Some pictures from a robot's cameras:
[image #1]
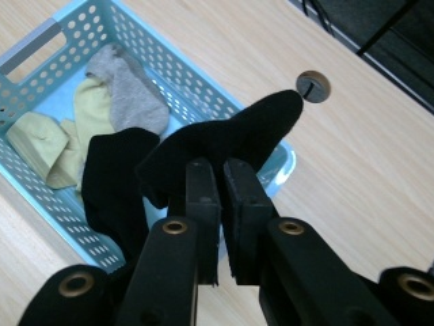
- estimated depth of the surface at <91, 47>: 36.7 cm
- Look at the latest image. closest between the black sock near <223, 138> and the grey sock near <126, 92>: The black sock
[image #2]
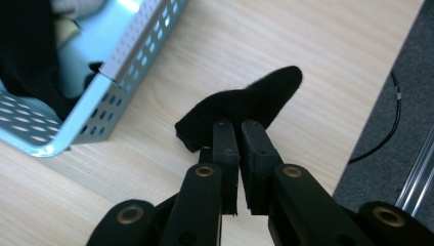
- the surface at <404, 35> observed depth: 24.0 cm
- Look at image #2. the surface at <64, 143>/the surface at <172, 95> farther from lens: The surface at <172, 95>
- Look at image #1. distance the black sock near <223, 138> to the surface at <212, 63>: 30.7 cm
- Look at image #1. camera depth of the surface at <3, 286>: 30.7 cm
